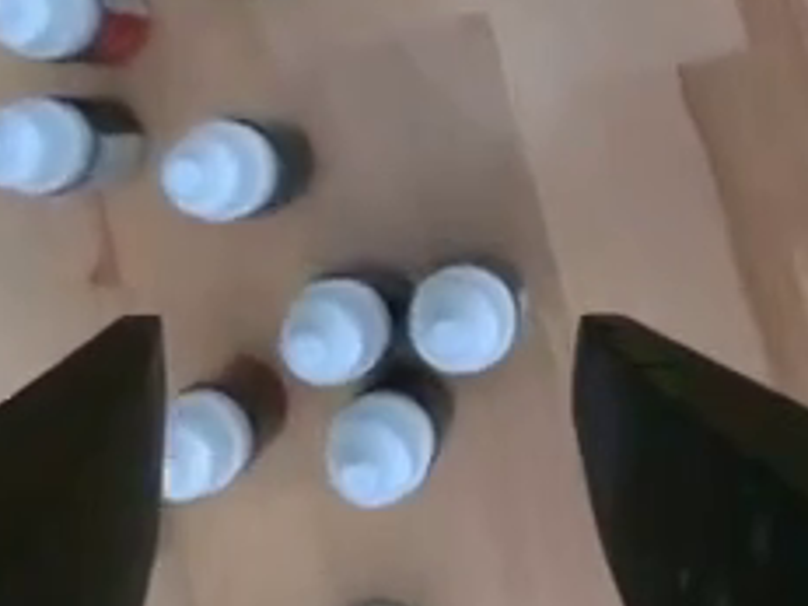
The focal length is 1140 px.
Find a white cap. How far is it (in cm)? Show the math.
Pixel: (466, 317)
Edge pixels: (410, 318), (519, 318)
Apparent size = 519 - 410 = 109 px
Real size ~ 1.9 cm
Depth = focal length * real size / apparent size = 1140 * 1.9 / 109 = 19.9 cm
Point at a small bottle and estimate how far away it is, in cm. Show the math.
Pixel: (54, 148)
Edge pixels: (54, 99), (54, 194)
Apparent size = 194 - 99 = 95 px
Real size ~ 1.7 cm
Depth = focal length * real size / apparent size = 1140 * 1.7 / 95 = 20.4 cm
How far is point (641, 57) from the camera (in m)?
0.212
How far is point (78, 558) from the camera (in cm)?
7.3
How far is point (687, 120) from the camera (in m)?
0.210
